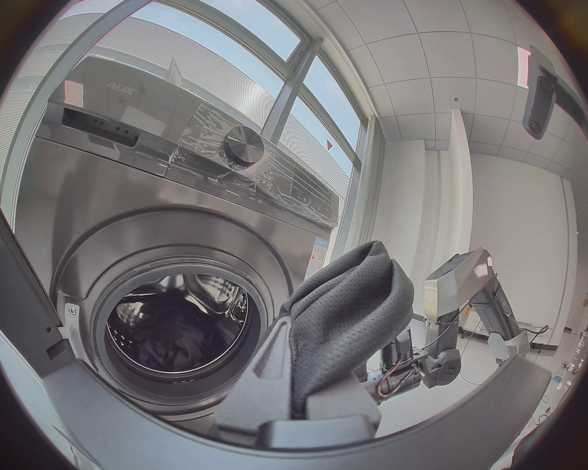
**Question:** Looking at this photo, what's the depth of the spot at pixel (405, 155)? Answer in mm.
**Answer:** 2162 mm.

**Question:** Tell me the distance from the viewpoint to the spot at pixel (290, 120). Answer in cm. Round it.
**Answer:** About 116 cm.

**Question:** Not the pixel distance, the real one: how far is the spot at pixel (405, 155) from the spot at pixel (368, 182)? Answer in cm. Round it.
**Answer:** Roughly 116 cm in a straight line.

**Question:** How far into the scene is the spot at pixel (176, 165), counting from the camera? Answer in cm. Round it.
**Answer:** The camera is 15 cm from the spot at pixel (176, 165).

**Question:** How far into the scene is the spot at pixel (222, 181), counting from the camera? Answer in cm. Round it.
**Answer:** I'd estimate 19 cm.

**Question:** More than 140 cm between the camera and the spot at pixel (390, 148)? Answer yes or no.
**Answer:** yes

